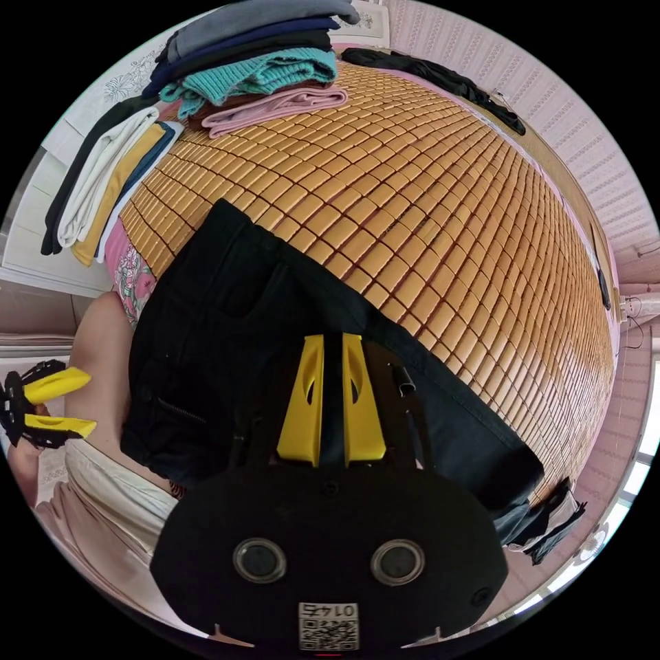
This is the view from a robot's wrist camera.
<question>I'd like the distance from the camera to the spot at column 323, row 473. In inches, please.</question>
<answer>Approximately 1.8 in.</answer>
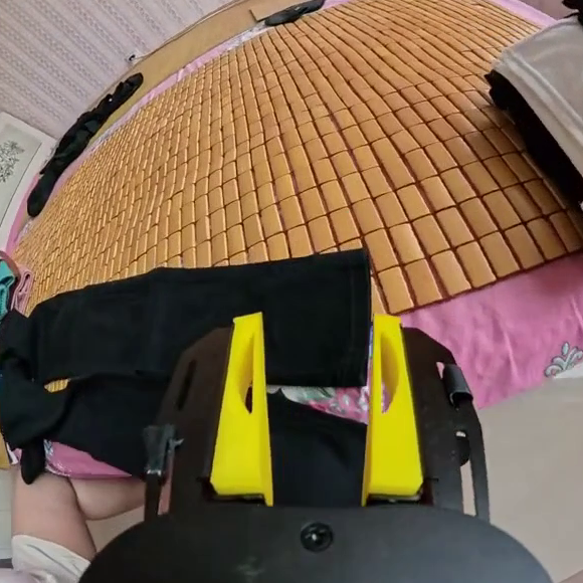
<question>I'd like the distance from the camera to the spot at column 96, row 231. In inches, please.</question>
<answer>Approximately 21.3 in.</answer>
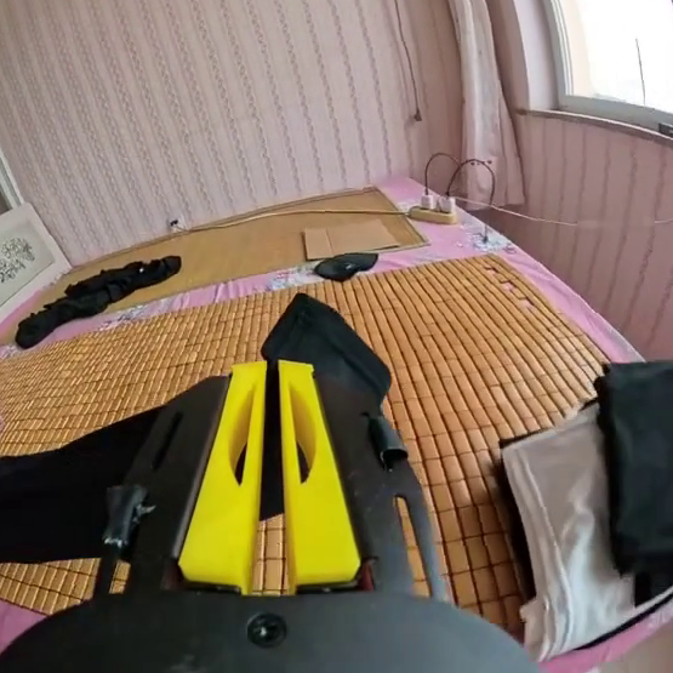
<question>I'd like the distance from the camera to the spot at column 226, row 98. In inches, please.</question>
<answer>Approximately 58.8 in.</answer>
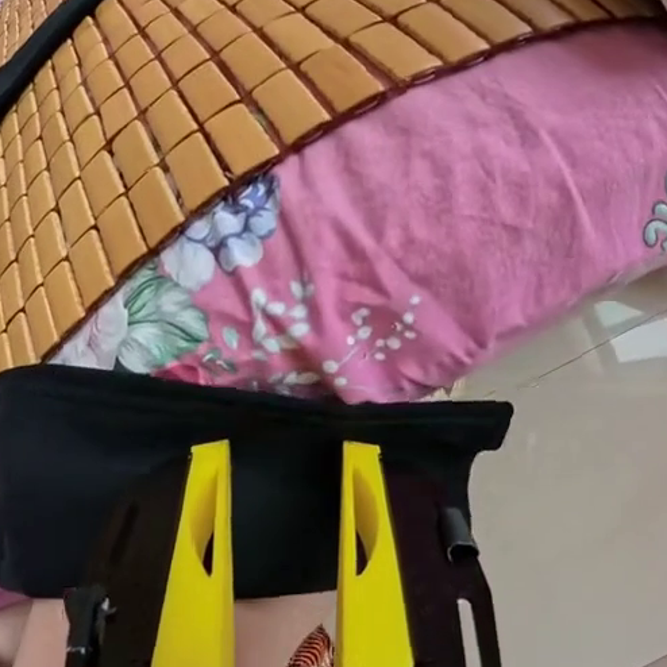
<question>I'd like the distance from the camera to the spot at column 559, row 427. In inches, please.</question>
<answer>Approximately 23.6 in.</answer>
